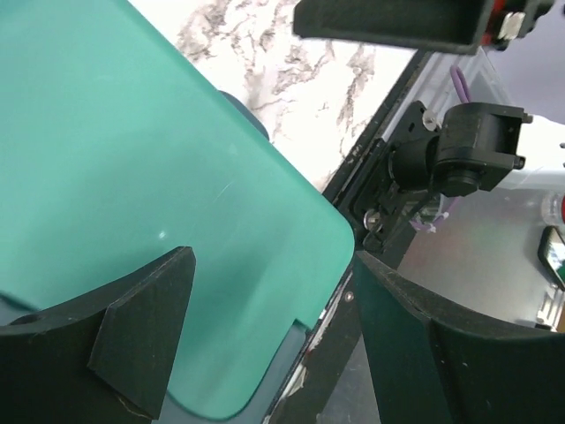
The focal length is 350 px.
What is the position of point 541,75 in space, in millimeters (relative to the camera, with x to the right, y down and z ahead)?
(424, -232, 565)

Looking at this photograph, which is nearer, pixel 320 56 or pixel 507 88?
pixel 320 56

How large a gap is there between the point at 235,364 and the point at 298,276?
0.185 ft

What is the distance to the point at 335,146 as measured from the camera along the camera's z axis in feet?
1.343

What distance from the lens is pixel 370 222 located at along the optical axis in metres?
0.425

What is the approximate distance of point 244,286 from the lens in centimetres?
17.8

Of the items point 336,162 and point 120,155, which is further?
point 336,162

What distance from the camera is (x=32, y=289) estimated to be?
132 mm

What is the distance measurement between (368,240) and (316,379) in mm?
172

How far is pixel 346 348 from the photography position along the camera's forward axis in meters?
0.412

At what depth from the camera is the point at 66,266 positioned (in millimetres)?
138

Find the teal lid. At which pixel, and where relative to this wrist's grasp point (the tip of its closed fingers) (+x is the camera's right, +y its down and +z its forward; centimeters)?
(133, 159), offset (-6.0, -4.4, 0.2)

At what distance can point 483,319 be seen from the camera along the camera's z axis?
7.7cm

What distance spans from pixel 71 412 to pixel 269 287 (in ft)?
0.394

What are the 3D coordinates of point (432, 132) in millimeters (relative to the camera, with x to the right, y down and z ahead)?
(209, -118, 488)

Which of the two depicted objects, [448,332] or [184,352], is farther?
[184,352]

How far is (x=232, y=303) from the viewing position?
0.174m

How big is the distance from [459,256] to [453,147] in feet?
0.832
